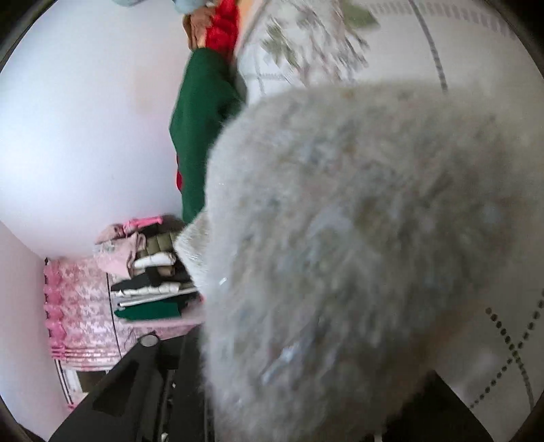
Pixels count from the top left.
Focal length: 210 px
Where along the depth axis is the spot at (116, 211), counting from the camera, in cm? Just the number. 156.6
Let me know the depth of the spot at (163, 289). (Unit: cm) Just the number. 160.5
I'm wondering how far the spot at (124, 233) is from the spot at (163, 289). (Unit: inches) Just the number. 30.9
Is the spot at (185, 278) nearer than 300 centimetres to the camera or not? Yes.
